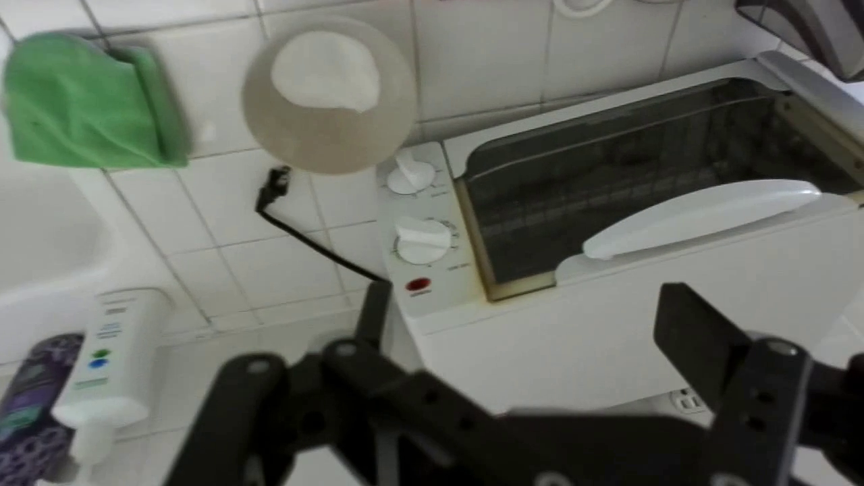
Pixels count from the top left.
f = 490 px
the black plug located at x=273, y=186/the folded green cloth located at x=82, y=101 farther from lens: black plug
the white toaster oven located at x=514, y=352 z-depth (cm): 36.8
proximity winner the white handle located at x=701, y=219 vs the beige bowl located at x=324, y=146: white handle
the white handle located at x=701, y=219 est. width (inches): 1.1
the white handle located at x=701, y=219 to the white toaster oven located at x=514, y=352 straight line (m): 0.156
